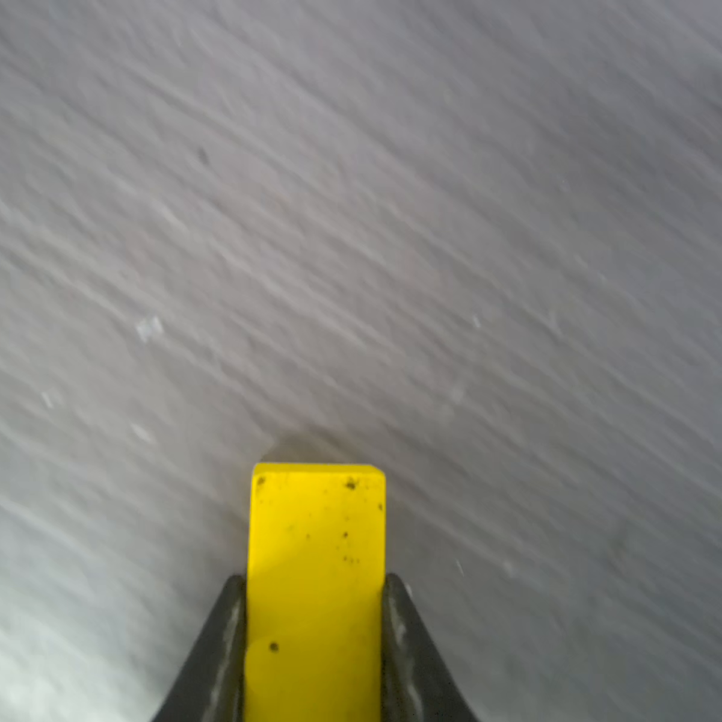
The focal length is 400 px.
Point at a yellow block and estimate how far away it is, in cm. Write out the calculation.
Position in the image: (315, 580)
Edges: (246, 592), (380, 595)
Apparent size = √((380 − 246)² + (595 − 592)²) = 134 px
Real size ≈ 2.7 cm
Distance = focal length × real size / apparent size = 400 × 2.7 / 134 = 8.1 cm
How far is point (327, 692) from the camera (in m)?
0.08
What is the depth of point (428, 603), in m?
0.10
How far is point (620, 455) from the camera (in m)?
0.12
